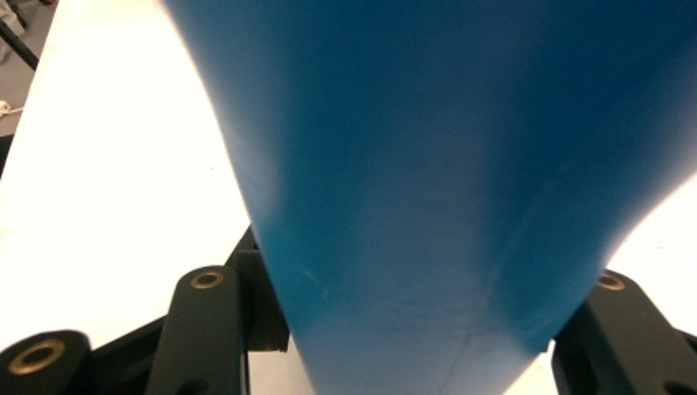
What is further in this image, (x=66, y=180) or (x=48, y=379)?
(x=66, y=180)

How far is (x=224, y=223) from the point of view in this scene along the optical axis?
18.8cm

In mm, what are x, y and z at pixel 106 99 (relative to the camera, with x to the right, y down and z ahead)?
(-177, -71, 260)

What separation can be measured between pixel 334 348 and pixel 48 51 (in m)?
0.378

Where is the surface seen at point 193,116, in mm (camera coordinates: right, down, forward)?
(-106, -56, 245)

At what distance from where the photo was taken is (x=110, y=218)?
0.192 meters

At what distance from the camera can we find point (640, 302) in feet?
0.223

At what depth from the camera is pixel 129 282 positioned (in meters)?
0.167

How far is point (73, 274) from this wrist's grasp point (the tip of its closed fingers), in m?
0.156

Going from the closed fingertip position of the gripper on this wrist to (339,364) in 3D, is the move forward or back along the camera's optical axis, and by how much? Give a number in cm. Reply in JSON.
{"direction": "back", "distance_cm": 3.2}

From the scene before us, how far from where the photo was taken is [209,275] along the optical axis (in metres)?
0.077

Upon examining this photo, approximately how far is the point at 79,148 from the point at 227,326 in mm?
230

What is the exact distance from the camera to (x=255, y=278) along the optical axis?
0.082 m

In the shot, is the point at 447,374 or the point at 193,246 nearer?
the point at 447,374

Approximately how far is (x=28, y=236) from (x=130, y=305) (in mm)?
79

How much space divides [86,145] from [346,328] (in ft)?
0.789

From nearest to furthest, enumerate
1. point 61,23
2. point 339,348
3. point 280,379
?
1. point 339,348
2. point 280,379
3. point 61,23

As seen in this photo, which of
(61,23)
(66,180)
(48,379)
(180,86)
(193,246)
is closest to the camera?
(48,379)

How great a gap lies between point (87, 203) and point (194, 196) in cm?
6.0

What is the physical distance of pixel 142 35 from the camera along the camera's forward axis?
32.0 cm

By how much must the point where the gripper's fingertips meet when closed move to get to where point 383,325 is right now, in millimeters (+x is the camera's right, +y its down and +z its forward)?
(-2, 16, -48)

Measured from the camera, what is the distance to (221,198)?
198mm

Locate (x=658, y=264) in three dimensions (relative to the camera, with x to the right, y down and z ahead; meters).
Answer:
(0.147, 0.032, 0.168)

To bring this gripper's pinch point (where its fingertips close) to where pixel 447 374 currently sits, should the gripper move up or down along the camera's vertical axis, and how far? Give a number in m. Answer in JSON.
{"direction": "down", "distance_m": 0.032}

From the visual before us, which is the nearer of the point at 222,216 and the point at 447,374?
the point at 447,374

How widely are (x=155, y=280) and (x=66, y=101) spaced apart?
0.607ft

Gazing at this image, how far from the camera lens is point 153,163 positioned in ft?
0.711
